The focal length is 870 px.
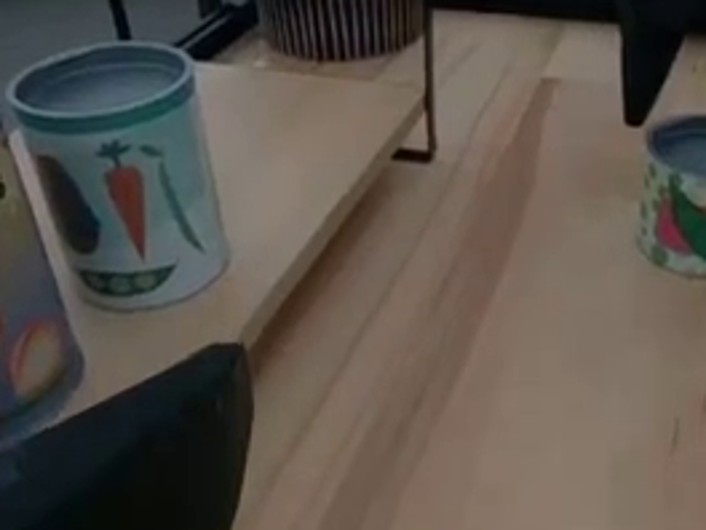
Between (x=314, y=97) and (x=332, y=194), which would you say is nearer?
(x=332, y=194)

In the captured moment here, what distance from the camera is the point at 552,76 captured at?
1.990ft

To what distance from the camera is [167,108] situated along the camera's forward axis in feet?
1.049

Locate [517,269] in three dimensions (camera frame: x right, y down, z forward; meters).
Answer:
(0.082, 0.002, 0.425)

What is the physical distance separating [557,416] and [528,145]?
0.229 metres

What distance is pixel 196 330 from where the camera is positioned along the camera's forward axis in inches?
13.50

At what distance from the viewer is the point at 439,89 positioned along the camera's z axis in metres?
0.602

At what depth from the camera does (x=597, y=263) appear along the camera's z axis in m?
0.423

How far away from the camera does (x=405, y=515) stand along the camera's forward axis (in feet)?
1.029

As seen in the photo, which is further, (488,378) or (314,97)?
(314,97)

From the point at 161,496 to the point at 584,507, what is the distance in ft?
0.833

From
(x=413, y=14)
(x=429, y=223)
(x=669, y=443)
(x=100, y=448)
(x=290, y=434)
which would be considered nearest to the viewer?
(x=100, y=448)

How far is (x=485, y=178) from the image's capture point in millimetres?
501

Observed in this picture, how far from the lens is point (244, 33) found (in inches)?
27.71

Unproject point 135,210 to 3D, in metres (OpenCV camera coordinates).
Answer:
(-0.078, -0.020, 0.332)

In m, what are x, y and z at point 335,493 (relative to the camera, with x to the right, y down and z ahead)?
(-0.005, 0.084, 0.325)

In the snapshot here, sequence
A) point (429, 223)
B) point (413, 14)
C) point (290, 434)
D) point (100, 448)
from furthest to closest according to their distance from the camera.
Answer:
point (413, 14) → point (429, 223) → point (290, 434) → point (100, 448)

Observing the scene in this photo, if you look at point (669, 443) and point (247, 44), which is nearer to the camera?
point (669, 443)

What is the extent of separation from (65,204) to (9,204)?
2.25 inches

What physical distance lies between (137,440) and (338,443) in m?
0.270

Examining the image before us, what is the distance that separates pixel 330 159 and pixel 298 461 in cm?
16.6

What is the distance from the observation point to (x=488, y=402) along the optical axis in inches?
13.91

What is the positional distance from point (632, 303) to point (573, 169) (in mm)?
127
